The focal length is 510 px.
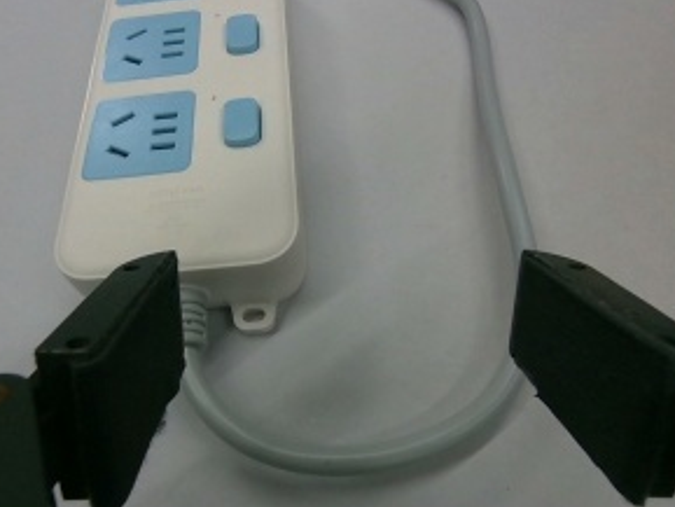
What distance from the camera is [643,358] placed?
7.0 centimetres

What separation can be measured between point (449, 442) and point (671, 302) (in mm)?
83

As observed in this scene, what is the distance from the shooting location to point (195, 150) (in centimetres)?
15.3

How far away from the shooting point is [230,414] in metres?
0.132

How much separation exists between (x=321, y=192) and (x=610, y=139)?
0.107 m

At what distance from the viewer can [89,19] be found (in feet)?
0.765

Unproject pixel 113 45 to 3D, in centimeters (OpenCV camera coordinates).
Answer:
(-8.1, -7.5, 17.8)

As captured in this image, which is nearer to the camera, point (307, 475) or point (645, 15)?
point (307, 475)

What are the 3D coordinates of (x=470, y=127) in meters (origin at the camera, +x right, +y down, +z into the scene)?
(0.049, -0.047, 0.193)

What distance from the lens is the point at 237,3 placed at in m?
0.186

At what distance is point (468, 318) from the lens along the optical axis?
15.6 cm

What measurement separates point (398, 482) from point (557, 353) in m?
0.068

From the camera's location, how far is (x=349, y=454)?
12.7 cm

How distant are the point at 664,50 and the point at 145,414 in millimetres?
234

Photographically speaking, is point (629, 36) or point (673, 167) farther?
point (629, 36)

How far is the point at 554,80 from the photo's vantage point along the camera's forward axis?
20.2cm

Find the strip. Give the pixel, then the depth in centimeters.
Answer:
(188,143), 15.5 centimeters
